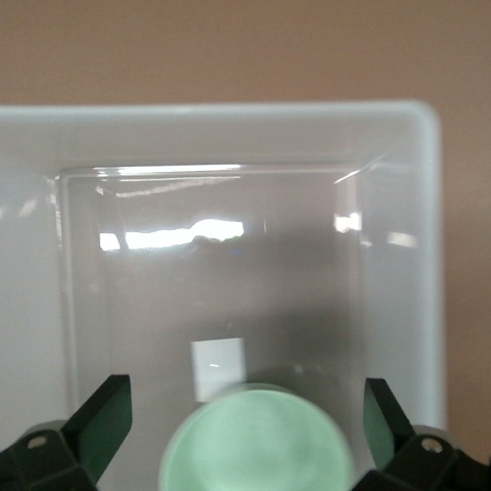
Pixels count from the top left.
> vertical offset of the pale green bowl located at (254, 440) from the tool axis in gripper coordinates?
Down: 3.6 in.
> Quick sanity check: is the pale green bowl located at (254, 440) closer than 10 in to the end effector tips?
Yes.
